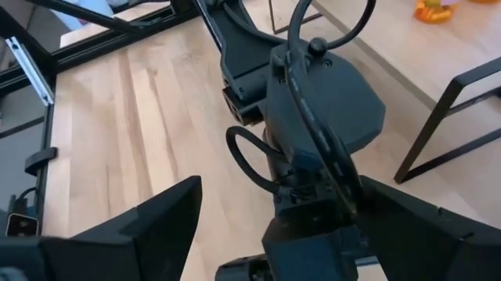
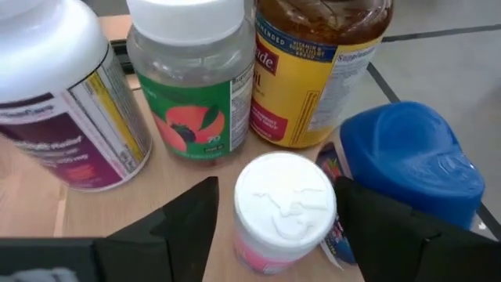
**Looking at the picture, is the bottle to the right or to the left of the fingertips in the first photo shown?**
Right.

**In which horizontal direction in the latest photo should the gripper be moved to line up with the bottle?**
Left.

